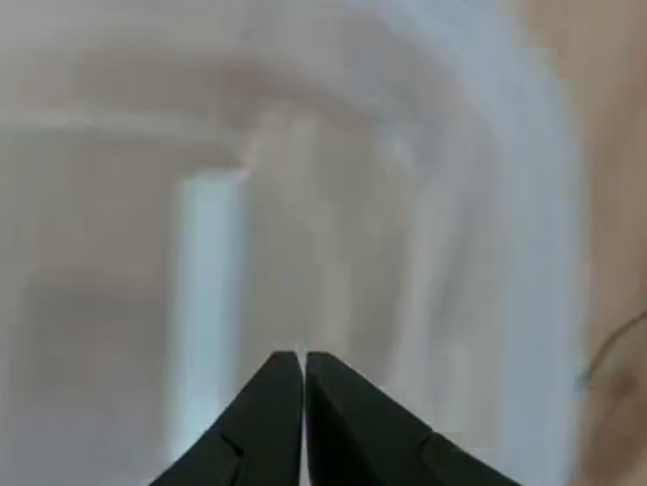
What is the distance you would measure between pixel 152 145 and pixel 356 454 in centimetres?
9.5

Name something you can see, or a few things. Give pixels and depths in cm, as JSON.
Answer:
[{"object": "tupperware", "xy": [156, 214], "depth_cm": 14.3}]

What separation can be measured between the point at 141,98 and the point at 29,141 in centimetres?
2.8

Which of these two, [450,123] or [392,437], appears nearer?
[392,437]

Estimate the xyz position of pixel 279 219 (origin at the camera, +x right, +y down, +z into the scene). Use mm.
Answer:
(-11, -5, 148)

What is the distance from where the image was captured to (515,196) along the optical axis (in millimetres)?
156

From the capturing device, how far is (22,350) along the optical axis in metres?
0.140

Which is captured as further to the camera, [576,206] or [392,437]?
[576,206]

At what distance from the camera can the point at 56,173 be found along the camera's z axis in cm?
13.9

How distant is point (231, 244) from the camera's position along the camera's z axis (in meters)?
0.146

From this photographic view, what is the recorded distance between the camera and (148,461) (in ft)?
0.474

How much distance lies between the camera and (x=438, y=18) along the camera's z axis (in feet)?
0.492

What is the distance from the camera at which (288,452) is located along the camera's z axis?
0.224ft

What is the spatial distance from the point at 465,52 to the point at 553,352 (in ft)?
0.250

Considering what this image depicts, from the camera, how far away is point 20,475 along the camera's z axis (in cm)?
14.2

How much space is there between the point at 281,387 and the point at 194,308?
0.062 metres

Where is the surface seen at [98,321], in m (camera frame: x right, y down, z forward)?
(-0.053, 0.019, 0.142)
